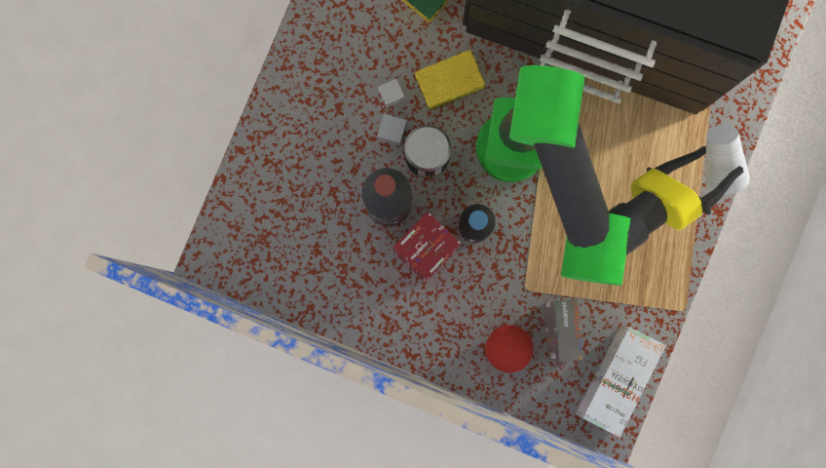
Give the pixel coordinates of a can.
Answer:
[427, 151]

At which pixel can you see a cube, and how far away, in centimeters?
(392, 130), 231.9 centimeters

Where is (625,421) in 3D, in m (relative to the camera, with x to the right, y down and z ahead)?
(0.333, 0.294, 2.223)

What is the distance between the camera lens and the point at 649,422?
3168mm

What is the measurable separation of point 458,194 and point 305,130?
0.276 metres

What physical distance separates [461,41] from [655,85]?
0.335 metres

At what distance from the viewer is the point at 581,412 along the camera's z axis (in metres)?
2.271

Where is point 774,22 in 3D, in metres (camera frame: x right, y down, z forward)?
(0.491, -0.286, 1.927)

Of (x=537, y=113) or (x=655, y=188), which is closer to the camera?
(x=537, y=113)

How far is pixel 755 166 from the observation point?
3206mm

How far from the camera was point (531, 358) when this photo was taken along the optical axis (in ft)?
7.514

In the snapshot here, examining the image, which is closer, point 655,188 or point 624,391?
point 655,188

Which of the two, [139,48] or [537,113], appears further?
[139,48]

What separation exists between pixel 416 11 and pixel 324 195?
0.342 metres

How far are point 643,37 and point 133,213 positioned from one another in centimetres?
156.3

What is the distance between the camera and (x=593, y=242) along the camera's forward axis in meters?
1.984

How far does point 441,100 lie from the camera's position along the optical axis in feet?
7.641

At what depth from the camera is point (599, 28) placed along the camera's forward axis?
202.2cm

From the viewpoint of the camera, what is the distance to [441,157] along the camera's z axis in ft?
7.364
